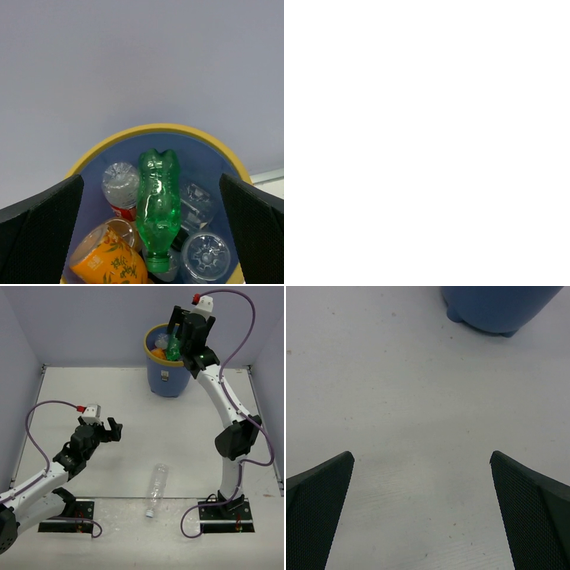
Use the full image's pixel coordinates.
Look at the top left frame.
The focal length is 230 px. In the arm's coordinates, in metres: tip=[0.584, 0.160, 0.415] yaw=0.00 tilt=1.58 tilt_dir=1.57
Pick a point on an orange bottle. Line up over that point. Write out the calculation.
Orange bottle: pixel (107, 260)
Spot straight below the gripper: (185, 254)
Gap right in the image ≈ -0.082 m
Gap up in the image ≈ -0.015 m
Image right, in the arm's axes = (cos(yaw), sin(yaw)) = (cos(0.00), sin(0.00)) = (1.000, 0.000)
Image up, in the arm's axes = (-sin(yaw), cos(yaw)) = (0.000, 1.000)
Move = gap right × image right + gap up × image up = -0.082 × (1.000, 0.000) + (-0.015) × (0.000, 1.000) = (-0.082, -0.015) m
Goal = tip + move = (0.584, 0.160) + (-0.082, -0.015) = (0.502, 0.145) m
Distance to move = √((-0.082)² + (-0.015)²) = 0.083 m
Lined up before moving (within 0.02 m)? 0.083 ≥ 0.02, so no
